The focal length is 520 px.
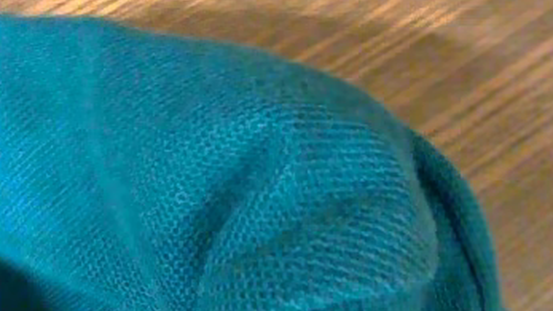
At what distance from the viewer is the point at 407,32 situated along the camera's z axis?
0.450 feet

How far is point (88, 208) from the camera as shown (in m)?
0.107

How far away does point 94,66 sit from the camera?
0.107 meters

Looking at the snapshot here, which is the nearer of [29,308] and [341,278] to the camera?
[341,278]

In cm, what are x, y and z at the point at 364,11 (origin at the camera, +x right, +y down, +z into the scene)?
(2.3, -3.8, 13.7)

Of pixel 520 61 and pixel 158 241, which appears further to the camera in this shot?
pixel 520 61

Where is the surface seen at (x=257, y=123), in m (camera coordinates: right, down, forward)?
(-0.004, -0.006, 0.092)

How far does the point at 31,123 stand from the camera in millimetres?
108

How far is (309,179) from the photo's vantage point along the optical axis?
0.289 feet

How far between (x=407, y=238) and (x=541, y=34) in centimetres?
8.7

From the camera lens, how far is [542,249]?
0.424 ft

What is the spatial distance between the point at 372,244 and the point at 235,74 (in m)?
0.041

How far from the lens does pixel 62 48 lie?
0.366 feet

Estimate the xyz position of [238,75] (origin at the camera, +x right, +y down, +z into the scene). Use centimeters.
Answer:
(-0.7, -1.5, 9.8)

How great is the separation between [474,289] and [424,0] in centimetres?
7.5

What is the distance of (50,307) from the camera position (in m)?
0.114

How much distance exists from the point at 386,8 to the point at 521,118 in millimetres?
45

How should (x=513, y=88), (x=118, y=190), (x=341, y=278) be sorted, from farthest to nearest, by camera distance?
(x=513, y=88) → (x=118, y=190) → (x=341, y=278)

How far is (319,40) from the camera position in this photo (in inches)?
5.28

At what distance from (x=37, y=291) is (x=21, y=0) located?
0.072 m

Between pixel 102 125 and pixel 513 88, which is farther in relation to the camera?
pixel 513 88

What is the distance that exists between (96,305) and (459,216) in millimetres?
82

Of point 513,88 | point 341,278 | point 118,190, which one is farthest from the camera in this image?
point 513,88
